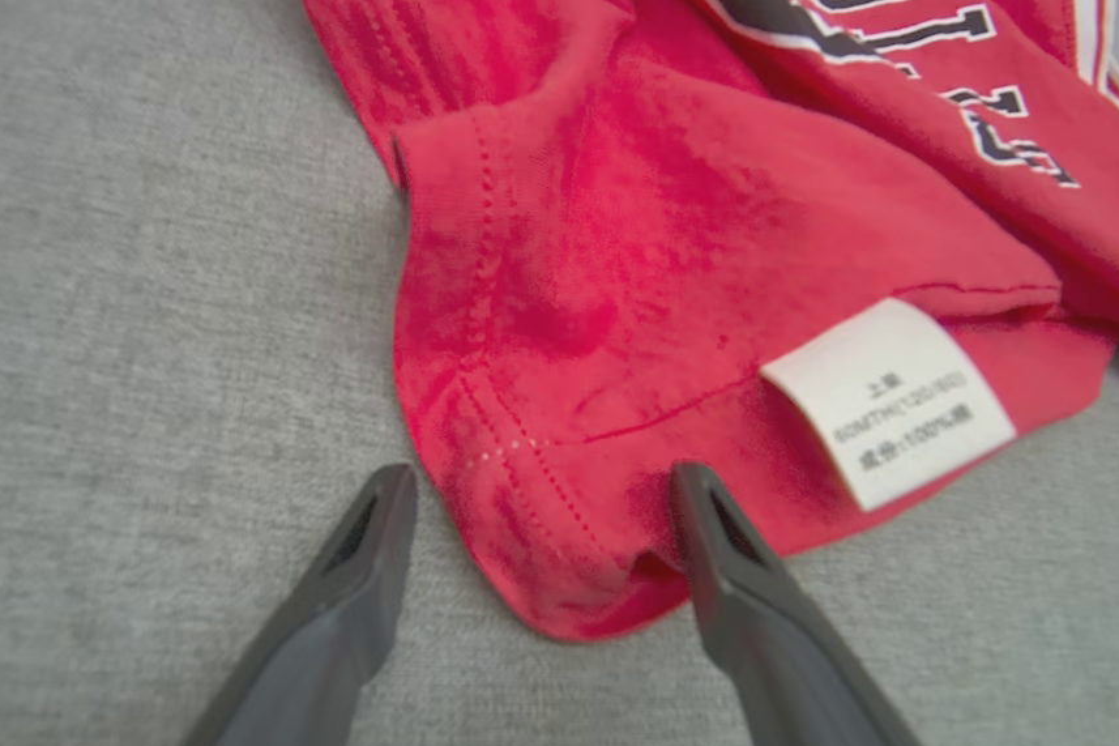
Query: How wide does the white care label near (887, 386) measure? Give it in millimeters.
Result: Around 26 millimeters
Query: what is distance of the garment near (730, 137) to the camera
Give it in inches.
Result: Around 5.3 inches
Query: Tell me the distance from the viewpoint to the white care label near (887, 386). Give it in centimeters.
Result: Around 9.8 centimeters
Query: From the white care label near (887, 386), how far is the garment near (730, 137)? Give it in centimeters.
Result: Around 6.5 centimeters
